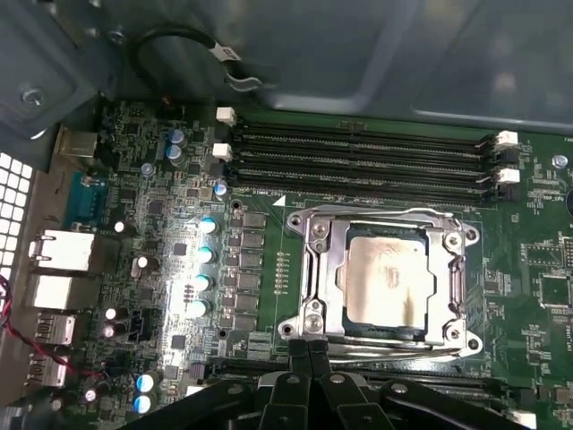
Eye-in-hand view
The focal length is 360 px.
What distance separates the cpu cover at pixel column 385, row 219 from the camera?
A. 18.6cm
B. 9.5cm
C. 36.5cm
A.
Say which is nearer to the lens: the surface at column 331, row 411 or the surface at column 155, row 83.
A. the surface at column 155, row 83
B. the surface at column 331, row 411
B.
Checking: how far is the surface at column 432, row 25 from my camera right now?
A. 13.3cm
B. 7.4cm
A.
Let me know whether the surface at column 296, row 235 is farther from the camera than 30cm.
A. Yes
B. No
B.
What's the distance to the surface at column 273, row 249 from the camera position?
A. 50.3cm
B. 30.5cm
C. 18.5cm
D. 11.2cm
C.
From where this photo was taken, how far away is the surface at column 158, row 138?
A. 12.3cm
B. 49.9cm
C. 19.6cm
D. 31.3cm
C.
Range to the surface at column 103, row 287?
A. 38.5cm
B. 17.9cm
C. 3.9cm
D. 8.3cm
B.
